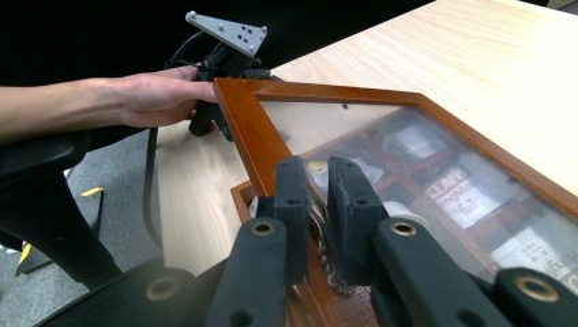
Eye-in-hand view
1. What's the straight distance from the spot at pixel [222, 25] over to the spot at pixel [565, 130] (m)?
0.354 meters
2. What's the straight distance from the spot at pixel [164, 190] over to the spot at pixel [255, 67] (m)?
0.201 meters
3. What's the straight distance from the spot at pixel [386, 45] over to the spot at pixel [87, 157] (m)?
1.832 meters
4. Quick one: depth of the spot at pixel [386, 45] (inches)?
18.3 inches
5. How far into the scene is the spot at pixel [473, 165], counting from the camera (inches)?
9.4 inches
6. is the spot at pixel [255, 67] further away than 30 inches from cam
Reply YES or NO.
NO
